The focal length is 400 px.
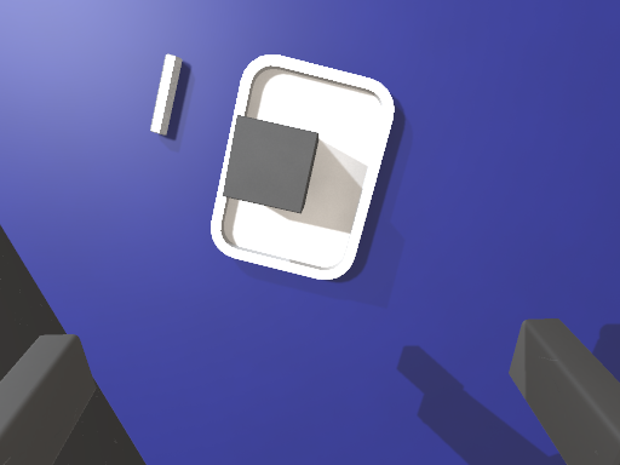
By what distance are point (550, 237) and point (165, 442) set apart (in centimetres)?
26.5

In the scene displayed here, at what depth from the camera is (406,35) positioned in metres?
0.210

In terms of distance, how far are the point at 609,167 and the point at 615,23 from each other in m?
0.074

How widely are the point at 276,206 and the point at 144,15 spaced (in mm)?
129

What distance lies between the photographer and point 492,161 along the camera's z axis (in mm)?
220

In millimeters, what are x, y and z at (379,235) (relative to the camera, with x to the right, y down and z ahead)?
(40, 2, 229)

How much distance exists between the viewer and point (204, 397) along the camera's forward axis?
0.249 m

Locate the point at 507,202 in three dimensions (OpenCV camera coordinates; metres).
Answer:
(0.111, -0.017, 0.223)

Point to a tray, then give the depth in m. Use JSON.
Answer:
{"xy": [337, 172], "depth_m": 0.220}

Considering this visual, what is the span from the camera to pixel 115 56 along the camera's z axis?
0.217 metres

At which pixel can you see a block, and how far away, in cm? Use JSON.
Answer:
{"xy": [270, 164], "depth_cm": 18.3}

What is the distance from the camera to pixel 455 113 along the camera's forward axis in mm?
216

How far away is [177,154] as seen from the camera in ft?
0.736

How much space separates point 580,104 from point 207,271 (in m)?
0.225

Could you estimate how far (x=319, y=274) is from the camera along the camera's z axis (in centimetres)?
22.3

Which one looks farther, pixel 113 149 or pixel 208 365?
pixel 208 365

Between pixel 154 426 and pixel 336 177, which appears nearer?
pixel 336 177

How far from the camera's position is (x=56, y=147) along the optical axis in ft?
0.741
